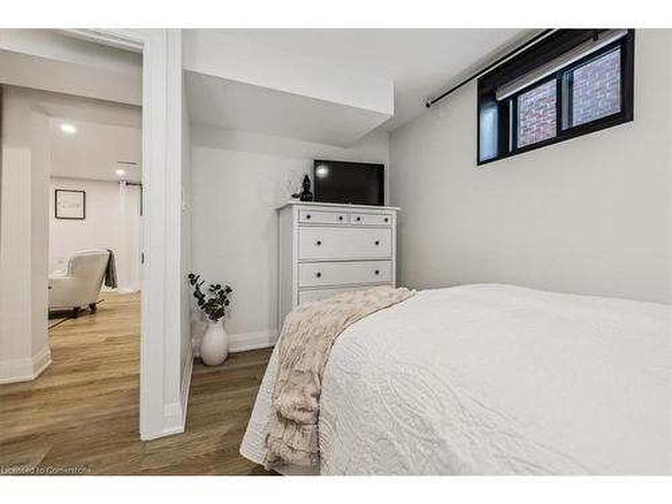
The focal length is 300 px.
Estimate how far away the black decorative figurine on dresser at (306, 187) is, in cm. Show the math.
Opposite edges: (306, 174), (305, 201)
True size: about 25.1 cm
Size in the image = sqrt((306 - 305)^2 + (201 - 174)^2) = 27 px
Distance = focal length * true size / size in the image = 300 * 25.1 / 27 = 278.9 cm
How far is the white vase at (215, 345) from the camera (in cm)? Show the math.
Opposite edges: (214, 320), (214, 366)
True size: about 36.8 cm
Size in the image = 366 - 320 = 46 px
Distance = focal length * true size / size in the image = 300 * 36.8 / 46 = 240.0 cm
